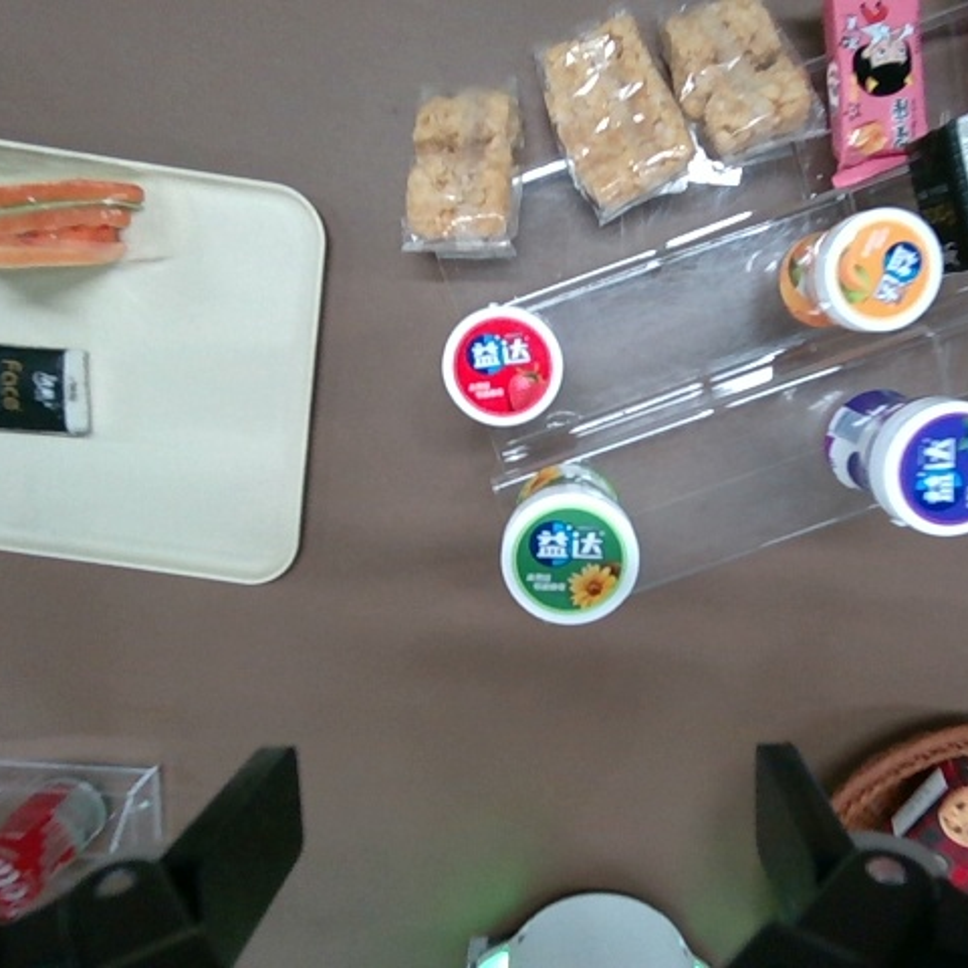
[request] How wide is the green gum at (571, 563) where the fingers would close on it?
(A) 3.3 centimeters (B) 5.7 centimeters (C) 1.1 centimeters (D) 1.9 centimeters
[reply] B
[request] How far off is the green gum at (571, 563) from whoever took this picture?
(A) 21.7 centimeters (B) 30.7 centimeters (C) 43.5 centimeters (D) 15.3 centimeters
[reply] B
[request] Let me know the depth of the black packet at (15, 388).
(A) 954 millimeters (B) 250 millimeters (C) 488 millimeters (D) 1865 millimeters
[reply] C
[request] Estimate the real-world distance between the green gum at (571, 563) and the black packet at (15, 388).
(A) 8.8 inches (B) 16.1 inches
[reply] B
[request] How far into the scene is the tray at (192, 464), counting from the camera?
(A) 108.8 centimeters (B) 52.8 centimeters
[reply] B
